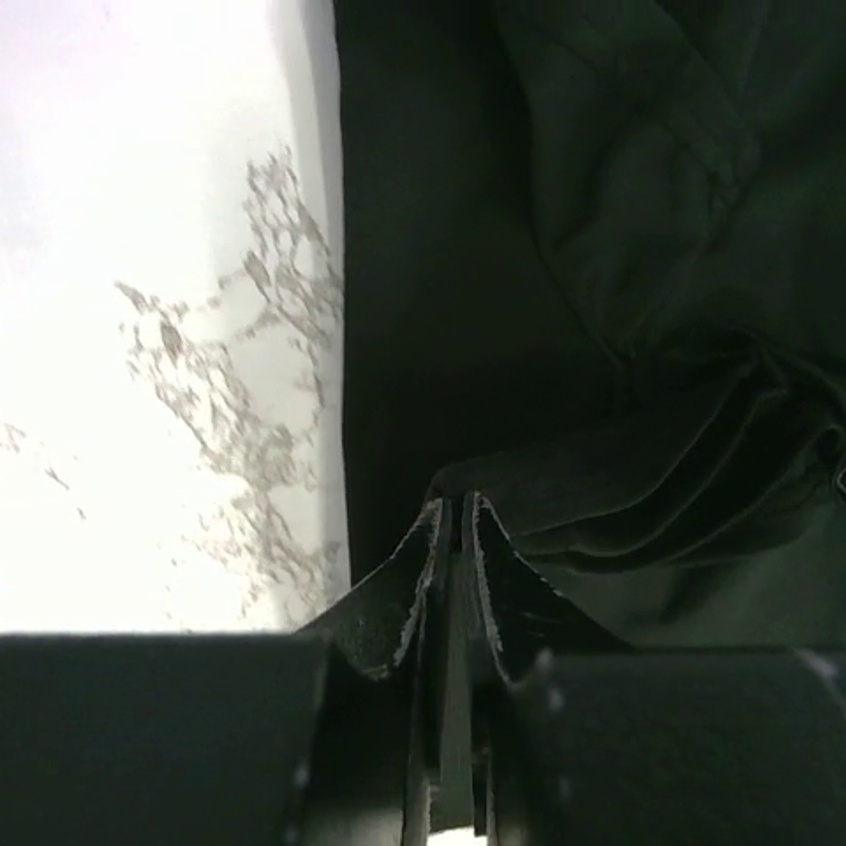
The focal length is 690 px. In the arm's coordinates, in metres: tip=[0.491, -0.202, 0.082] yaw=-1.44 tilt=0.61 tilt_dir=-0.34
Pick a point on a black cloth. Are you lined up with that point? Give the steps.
Black cloth: at (647, 265)
Going straight down, the gripper lands at: (393, 421)
Error right in the image: about 0.075 m
Error up in the image: about 0.044 m
Image right, in the arm's axes = (cos(yaw), sin(yaw)) = (cos(-1.44), sin(-1.44)) = (0.130, -0.991)
Image up, in the arm's axes = (-sin(yaw), cos(yaw)) = (0.991, 0.130)
Move = error right * image right + error up * image up = 0.075 * (0.130, -0.991) + 0.044 * (0.991, 0.130) = (0.053, -0.069) m
Goal = tip + move = (0.491, -0.202) + (0.053, -0.069) = (0.544, -0.271) m
Length of the move = sqrt(0.053^2 + (-0.069)^2) = 0.087 m
Lined up (within 0.02 m)? 0.087 >= 0.02, so no
